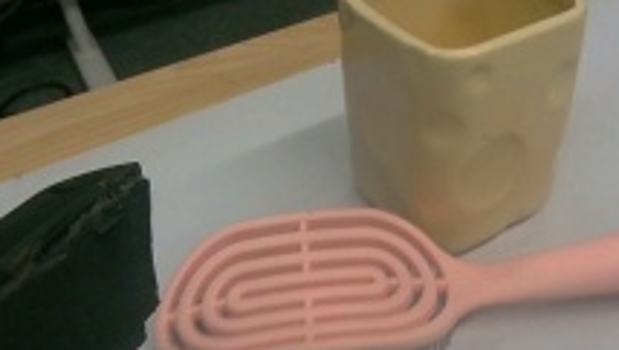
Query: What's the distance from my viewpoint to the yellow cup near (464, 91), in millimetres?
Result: Approximately 221 mm.
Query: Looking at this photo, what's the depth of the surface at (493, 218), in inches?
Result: Approximately 10.9 in.
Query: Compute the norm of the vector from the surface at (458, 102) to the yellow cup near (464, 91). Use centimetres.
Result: Approximately 0.5 cm.
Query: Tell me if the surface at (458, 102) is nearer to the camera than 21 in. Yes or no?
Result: Yes.
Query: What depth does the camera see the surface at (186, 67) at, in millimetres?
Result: Approximately 477 mm.
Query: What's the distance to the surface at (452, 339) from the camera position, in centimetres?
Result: Approximately 25.4 cm.
